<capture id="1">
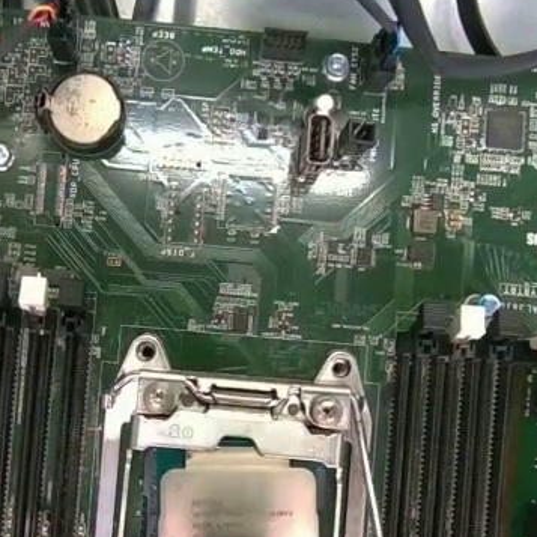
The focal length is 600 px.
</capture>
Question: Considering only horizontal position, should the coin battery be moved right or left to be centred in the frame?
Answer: right

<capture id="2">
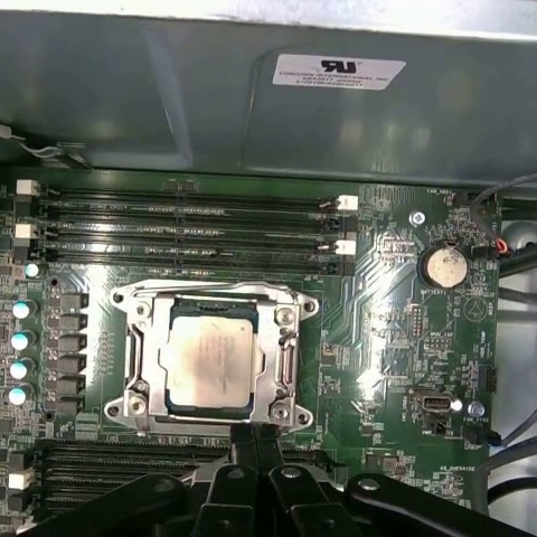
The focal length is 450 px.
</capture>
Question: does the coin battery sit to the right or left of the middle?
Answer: right

